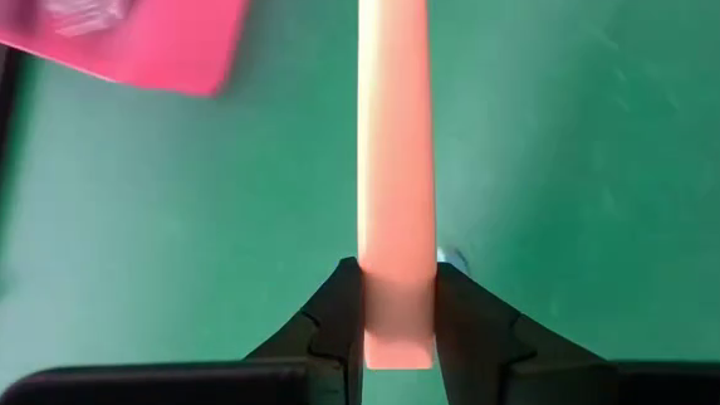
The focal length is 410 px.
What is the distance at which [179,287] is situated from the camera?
28.4 centimetres

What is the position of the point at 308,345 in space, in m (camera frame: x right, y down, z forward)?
(-0.008, 0.022, 0.063)

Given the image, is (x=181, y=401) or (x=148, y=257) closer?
(x=181, y=401)

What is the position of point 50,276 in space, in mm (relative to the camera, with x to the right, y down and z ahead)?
(-272, 65, 354)

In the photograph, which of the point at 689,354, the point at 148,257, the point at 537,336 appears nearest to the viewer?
the point at 537,336

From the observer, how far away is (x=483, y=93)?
0.20 metres

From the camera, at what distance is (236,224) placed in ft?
0.86

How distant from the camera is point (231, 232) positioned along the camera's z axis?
26.3 centimetres

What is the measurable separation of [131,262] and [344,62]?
8.68 inches

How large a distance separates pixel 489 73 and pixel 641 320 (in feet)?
0.41

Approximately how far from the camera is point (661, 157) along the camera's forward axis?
0.16m

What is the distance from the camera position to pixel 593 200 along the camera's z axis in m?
0.17

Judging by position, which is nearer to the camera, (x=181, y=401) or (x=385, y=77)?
(x=181, y=401)

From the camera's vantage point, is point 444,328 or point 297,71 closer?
point 444,328

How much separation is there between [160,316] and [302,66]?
0.20m

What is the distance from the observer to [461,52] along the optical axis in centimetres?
20.1

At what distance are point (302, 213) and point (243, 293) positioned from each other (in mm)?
68

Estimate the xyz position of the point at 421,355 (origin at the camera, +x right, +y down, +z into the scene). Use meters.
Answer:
(0.015, 0.036, 0.096)

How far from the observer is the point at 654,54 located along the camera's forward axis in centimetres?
16.6

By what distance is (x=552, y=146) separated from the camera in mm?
182

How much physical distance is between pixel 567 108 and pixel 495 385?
0.496ft

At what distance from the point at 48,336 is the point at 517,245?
0.40 m

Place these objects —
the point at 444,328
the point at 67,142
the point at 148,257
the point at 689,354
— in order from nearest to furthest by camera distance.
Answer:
the point at 444,328 < the point at 689,354 < the point at 148,257 < the point at 67,142
